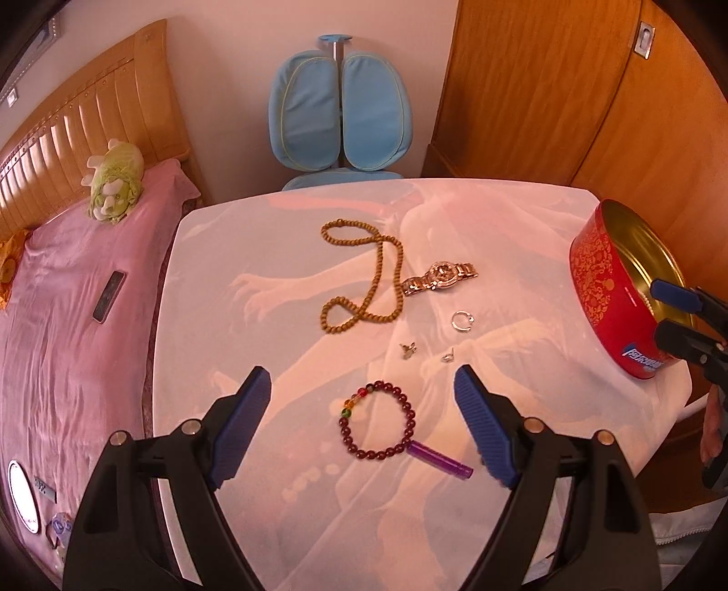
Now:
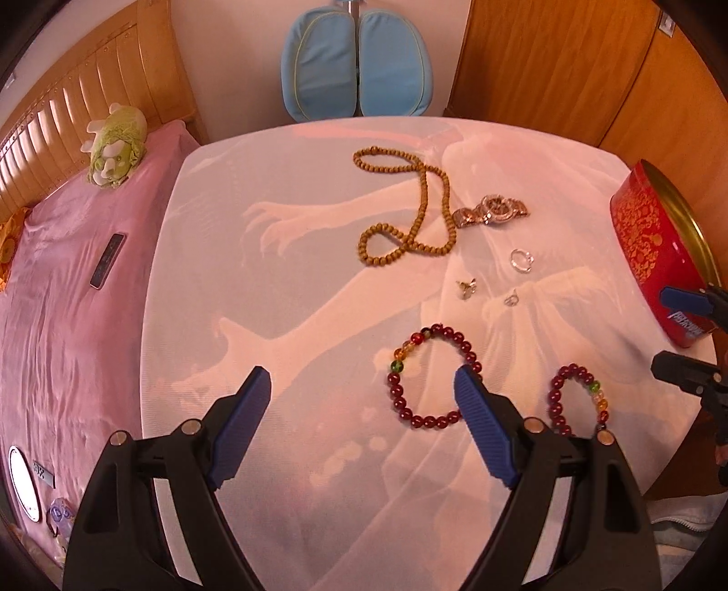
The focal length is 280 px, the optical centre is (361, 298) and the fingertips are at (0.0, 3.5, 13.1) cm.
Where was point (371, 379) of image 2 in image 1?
[327, 421]
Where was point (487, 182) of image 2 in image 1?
[439, 247]
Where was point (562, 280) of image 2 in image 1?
[503, 335]
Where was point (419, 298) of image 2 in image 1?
[367, 359]
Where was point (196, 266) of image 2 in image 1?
[194, 327]
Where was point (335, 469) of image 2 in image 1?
[301, 487]
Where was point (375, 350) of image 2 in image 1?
[330, 400]
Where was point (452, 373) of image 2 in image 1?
[391, 417]
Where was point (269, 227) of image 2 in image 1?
[251, 297]
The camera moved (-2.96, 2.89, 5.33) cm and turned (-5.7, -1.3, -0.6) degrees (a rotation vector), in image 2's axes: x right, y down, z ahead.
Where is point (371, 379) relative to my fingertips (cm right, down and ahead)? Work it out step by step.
Match in image 1: (327, 421)
Lens distortion: too large to triangulate
Estimated depth ≈ 16.4 cm
Right of the camera ≈ 0.6 cm
Down from the camera ≈ 4.9 cm
From the fingertips = (right, down, depth) − fingertips = (0.6, 4.9, 16.4) − (0.0, 3.5, 13.1) = (0.6, 1.4, 3.3) cm
Between the fingers? no
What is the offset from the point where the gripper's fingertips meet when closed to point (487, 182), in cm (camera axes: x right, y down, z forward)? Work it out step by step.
Match in image 1: (439, 247)
Lens distortion: too large to triangulate
Estimated depth ≈ 24.5 cm
Right of the camera ≈ 12.7 cm
Down from the camera ≈ -11.7 cm
From the fingertips = (right, down, depth) − fingertips = (12.7, -11.7, 24.5) − (0.0, 3.5, 13.1) = (12.7, -15.2, 11.4) cm
Between the fingers? no
